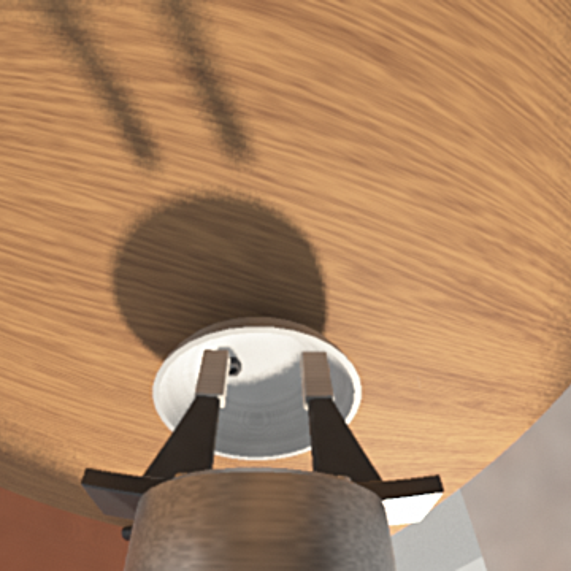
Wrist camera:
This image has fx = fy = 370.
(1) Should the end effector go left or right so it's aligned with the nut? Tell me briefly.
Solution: Left, that's it.
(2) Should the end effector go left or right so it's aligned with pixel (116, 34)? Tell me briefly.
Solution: Left, that's it.
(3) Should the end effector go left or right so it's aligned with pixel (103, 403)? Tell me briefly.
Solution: Left, that's it.
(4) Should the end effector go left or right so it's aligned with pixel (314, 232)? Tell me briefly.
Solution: Right, that's it.
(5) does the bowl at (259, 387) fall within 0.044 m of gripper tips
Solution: No
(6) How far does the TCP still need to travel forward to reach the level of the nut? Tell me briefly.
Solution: The nut: 0.03 m.
